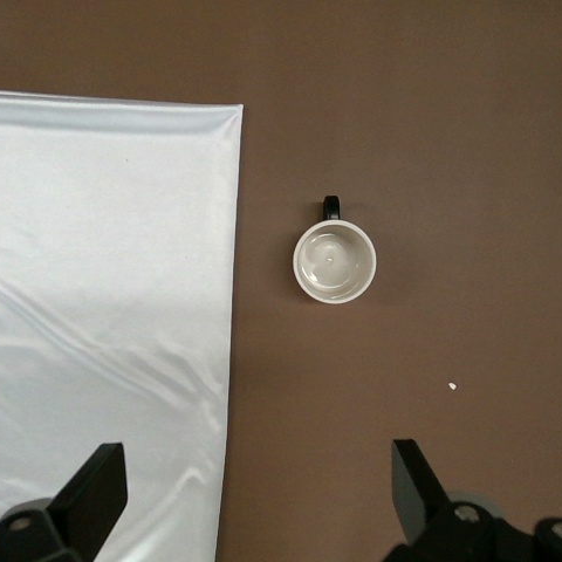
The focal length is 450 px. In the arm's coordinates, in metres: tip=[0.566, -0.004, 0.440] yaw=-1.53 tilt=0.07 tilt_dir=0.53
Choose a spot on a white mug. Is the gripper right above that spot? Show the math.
White mug: pixel (335, 260)
Going straight down, the gripper lands at: (290, 310)
Offset right in the picture ≈ 0.060 m
Offset up in the picture ≈ 0.067 m
Picture right, in the arm's axes = (cos(yaw), sin(yaw)) = (cos(-1.53), sin(-1.53)) = (0.041, -0.999)
Picture up, in the arm's axes = (-sin(yaw), cos(yaw)) = (0.999, 0.041)
Move = offset right × picture right + offset up × picture up = 0.060 × (0.041, -0.999) + 0.067 × (0.999, 0.041) = (0.069, -0.057) m
New position = tip + move = (0.566, -0.004) + (0.069, -0.057) = (0.635, -0.061) m
Distance to move = √(0.069² + (-0.057)²) = 0.089 m
Lined up (within 0.02 m)? 0.089 ≥ 0.02, so no
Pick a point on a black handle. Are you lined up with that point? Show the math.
Black handle: pixel (331, 213)
Going straight down, the gripper lands at: (290, 310)
Offset right in the picture ≈ 0.055 m
Offset up in the picture ≈ 0.127 m
Picture right, in the arm's axes = (cos(yaw), sin(yaw)) = (cos(-1.53), sin(-1.53)) = (0.041, -0.999)
Picture up, in the arm's axes = (-sin(yaw), cos(yaw)) = (0.999, 0.041)
Move = offset right × picture right + offset up × picture up = 0.055 × (0.041, -0.999) + 0.127 × (0.999, 0.041) = (0.129, -0.050) m
New position = tip + move = (0.566, -0.004) + (0.129, -0.050) = (0.695, -0.054) m
Distance to move = √(0.129² + (-0.050)²) = 0.138 m
Lined up (within 0.02 m)? 0.138 ≥ 0.02, so no
